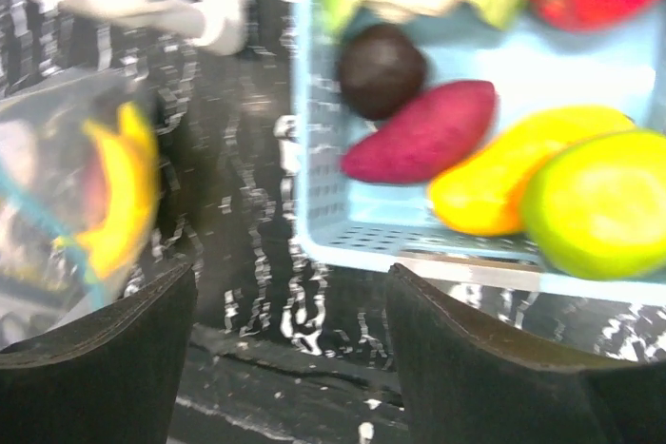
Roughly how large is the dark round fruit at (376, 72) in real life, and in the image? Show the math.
True size ≈ 5.5 cm
Opposite edges: (344, 99), (412, 44)
Apparent size = √((412 − 344)² + (99 − 44)²) = 87 px
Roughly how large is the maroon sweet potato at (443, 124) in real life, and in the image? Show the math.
True size ≈ 10.2 cm
Opposite edges: (363, 181), (494, 89)
Apparent size = √((494 − 363)² + (181 − 89)²) = 160 px
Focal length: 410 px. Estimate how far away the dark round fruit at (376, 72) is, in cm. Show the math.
Depth = focal length × true size ÷ apparent size = 410 × 5.5 ÷ 87 = 25.9 cm
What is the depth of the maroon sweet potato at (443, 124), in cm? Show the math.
Depth = focal length × true size ÷ apparent size = 410 × 10.2 ÷ 160 = 26.1 cm
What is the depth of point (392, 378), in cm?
35.5
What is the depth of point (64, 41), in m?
0.467
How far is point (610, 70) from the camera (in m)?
0.257
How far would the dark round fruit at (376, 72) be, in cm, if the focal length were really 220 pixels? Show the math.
Depth = focal length × true size ÷ apparent size = 220 × 5.5 ÷ 87 = 13.9 cm
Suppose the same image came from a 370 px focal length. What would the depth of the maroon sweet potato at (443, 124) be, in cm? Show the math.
Depth = focal length × true size ÷ apparent size = 370 × 10.2 ÷ 160 = 23.6 cm
